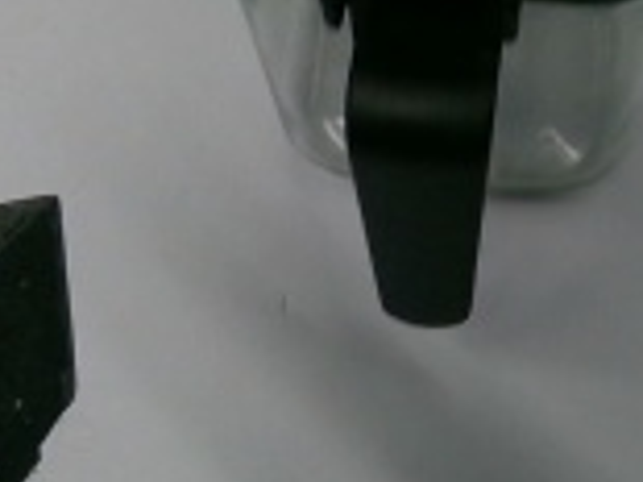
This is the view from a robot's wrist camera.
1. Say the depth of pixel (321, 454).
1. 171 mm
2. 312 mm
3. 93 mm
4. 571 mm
1.
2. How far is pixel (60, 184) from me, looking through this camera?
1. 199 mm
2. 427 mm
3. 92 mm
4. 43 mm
1.
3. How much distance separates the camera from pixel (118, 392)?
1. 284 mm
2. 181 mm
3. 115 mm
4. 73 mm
2.
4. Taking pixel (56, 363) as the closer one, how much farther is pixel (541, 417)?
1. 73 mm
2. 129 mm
1.
